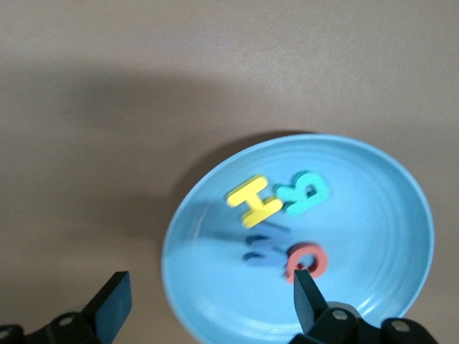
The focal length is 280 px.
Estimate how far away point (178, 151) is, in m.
0.20
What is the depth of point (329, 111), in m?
0.19
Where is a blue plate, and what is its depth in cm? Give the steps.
Pixel: (373, 216)
Edges: (162, 263), (430, 212)
Size in the image = sqrt((430 - 162)^2 + (263 - 212)^2) = 273 px
Physical size ≈ 18.9 cm
Distance from the camera = focal length * physical size / size in the image = 280 * 18.9 / 273 = 19.4 cm
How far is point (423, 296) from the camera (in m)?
0.24
